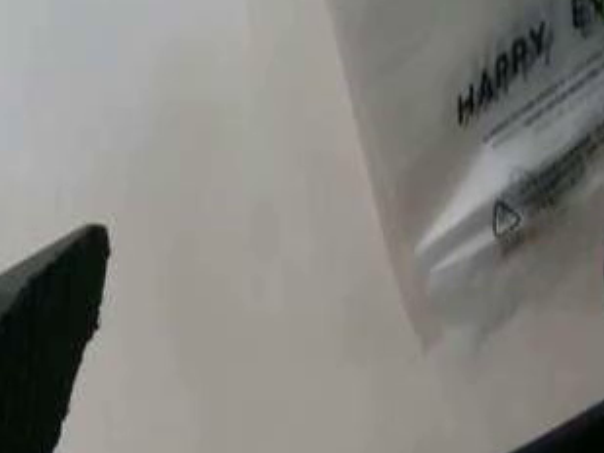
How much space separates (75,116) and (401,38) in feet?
0.690

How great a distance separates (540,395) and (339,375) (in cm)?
16.9

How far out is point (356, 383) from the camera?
49.6cm

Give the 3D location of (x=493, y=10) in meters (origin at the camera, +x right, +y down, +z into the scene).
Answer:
(0.113, -0.095, 0.377)

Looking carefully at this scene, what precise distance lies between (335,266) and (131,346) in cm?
15.6

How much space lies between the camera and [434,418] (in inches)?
20.23

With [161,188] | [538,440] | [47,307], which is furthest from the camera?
[538,440]

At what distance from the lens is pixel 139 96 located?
41.0 cm

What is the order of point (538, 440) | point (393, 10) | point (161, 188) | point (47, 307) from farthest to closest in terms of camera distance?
point (538, 440), point (161, 188), point (393, 10), point (47, 307)

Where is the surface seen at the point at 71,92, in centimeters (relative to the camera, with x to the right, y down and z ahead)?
(-14.6, -6.4, 40.5)

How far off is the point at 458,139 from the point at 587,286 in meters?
0.176

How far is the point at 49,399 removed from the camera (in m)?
0.102

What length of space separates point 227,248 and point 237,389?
91mm

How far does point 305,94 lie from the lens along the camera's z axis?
0.419 metres

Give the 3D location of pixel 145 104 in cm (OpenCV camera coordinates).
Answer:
(-10.0, -5.9, 41.2)

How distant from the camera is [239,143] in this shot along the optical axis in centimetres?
42.6

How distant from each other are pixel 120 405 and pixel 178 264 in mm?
102

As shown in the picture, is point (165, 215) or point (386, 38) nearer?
point (386, 38)

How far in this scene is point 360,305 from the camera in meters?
0.474

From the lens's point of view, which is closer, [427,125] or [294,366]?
[427,125]

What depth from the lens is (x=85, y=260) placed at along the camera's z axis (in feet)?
0.381

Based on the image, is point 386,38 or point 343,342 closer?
point 386,38

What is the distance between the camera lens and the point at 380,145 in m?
0.363
